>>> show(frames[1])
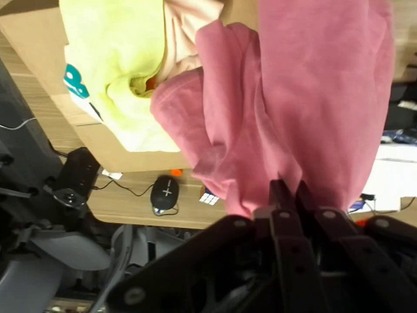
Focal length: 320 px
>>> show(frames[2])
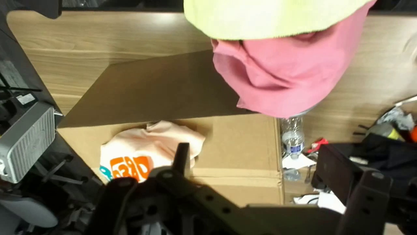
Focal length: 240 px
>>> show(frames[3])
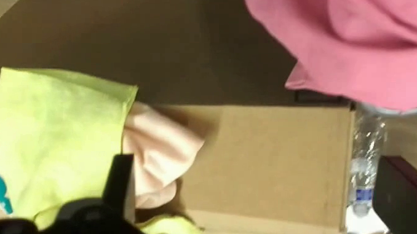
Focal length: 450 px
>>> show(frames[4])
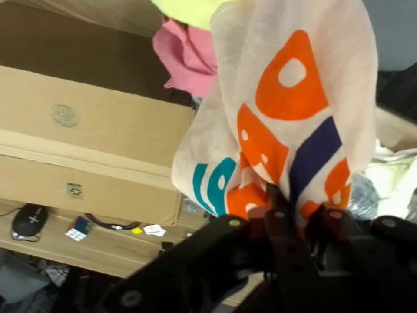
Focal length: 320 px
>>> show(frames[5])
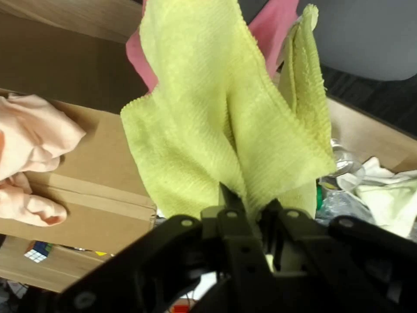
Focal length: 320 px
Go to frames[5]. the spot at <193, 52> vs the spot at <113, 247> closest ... the spot at <193, 52>
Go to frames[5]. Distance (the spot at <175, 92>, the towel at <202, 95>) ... 0.014 metres
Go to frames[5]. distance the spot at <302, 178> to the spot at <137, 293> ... 0.093 metres
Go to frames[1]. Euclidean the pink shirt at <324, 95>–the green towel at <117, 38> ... 0.329 metres
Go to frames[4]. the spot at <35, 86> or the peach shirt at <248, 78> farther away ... the spot at <35, 86>
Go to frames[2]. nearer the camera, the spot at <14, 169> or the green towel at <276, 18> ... the green towel at <276, 18>
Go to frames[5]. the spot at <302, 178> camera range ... 0.149 metres
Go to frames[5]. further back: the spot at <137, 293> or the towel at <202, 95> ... the towel at <202, 95>
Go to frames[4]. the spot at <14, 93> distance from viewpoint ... 0.585 metres
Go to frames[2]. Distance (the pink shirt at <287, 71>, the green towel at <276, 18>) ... 0.051 metres
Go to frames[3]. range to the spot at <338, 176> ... 0.427 metres
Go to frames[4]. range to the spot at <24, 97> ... 0.588 metres
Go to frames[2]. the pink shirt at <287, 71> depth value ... 0.224 metres
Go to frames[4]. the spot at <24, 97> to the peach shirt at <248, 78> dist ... 0.558 metres
